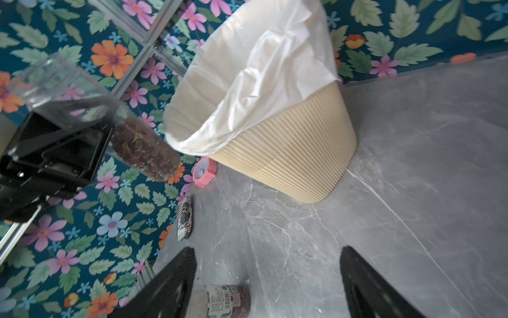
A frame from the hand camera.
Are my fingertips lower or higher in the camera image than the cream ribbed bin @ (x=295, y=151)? lower
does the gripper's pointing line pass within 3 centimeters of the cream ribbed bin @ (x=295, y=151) nope
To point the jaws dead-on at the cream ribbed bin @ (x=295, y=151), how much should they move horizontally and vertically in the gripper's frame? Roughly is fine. right by 5 centimeters, then down by 3 centimeters
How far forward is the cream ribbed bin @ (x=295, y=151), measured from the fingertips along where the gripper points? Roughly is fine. 18 centimeters
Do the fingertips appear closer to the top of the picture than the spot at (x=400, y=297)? yep
